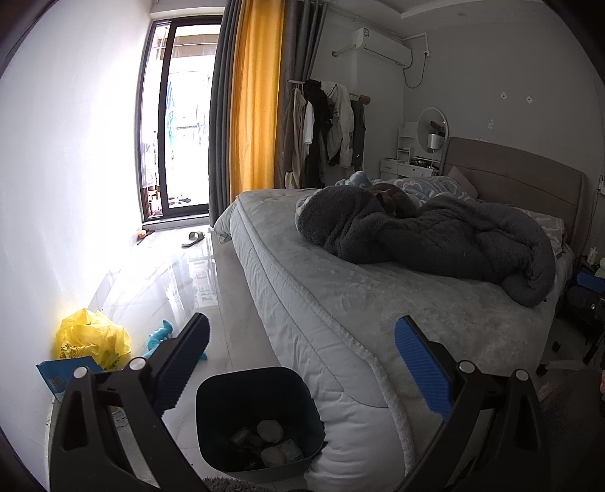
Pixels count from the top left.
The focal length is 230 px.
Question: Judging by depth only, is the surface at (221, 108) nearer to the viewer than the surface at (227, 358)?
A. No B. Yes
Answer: A

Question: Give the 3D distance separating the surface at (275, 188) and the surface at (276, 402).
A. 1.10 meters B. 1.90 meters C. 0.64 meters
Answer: B

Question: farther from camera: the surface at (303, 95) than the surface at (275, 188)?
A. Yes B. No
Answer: B

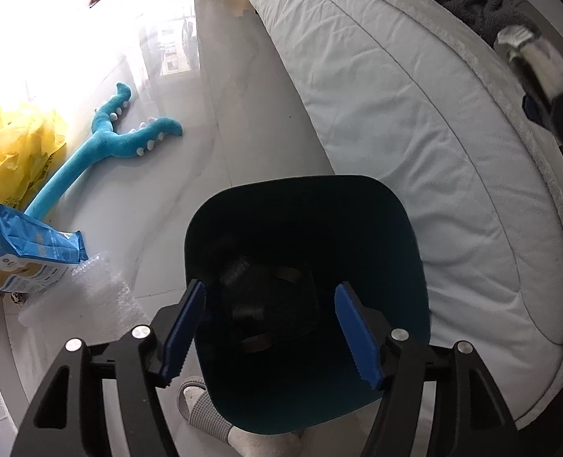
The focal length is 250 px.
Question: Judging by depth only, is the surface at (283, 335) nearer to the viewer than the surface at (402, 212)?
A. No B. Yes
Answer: A

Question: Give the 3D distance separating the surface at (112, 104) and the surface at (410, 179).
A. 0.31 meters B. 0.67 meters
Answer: B

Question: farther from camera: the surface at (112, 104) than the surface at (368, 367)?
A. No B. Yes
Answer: B

